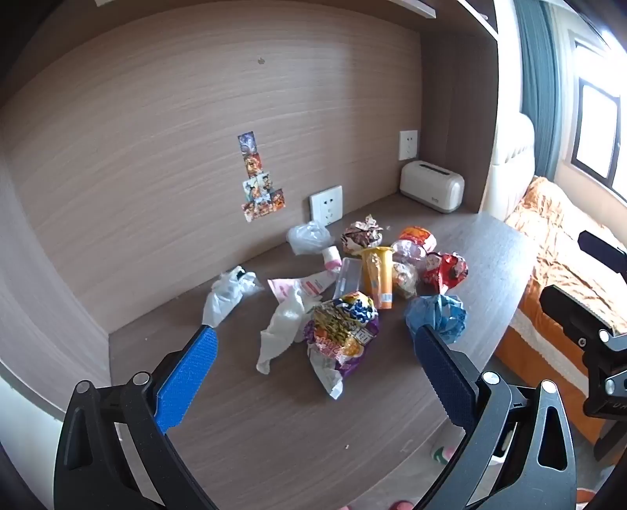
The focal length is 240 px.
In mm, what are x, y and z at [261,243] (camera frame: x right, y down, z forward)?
(-105, -40, 477)

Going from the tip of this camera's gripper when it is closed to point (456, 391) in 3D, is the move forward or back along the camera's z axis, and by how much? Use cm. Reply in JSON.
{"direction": "back", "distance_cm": 6.5}

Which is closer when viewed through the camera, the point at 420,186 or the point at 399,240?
the point at 399,240

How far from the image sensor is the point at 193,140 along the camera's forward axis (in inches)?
11.63

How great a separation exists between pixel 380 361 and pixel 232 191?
351 millimetres

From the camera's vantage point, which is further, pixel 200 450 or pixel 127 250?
pixel 127 250

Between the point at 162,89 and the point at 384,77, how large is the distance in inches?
18.01

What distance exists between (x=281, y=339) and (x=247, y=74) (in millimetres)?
400

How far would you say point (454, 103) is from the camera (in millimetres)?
447

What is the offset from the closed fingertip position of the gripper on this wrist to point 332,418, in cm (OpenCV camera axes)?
(2.2, 14.8, 11.2)

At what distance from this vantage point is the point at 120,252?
0.987 ft

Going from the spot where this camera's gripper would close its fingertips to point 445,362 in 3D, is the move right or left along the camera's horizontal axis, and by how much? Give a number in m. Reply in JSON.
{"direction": "right", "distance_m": 0.050}

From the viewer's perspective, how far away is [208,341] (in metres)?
0.10

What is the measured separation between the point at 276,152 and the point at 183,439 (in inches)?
18.46

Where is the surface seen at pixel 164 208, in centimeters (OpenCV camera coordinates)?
(-23.6, -8.5, 32.1)

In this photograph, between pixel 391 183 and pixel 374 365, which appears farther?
pixel 391 183

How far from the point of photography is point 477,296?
0.35 meters

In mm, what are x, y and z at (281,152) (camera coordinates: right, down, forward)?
(-58, -196, 396)

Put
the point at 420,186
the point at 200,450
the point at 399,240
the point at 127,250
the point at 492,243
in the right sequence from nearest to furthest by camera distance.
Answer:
1. the point at 200,450
2. the point at 127,250
3. the point at 399,240
4. the point at 492,243
5. the point at 420,186

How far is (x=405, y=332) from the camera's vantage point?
1.055ft

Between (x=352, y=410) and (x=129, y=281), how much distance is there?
0.41m

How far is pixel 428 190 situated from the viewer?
557 millimetres

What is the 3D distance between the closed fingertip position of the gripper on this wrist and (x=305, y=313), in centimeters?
19.3

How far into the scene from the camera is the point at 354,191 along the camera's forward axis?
1.813ft

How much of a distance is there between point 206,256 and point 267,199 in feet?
0.51

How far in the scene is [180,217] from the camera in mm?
347

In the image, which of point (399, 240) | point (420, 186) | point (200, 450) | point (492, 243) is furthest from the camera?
point (420, 186)
